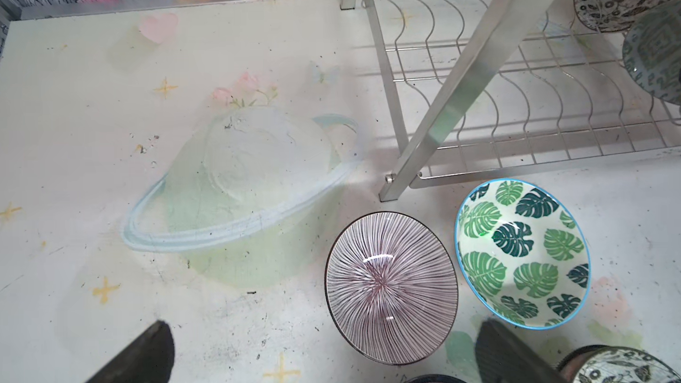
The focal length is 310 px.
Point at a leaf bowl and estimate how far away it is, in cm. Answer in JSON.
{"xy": [523, 259], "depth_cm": 32.2}
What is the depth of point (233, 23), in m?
0.430
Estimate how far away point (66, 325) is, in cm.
29.4
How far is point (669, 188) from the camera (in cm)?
37.0
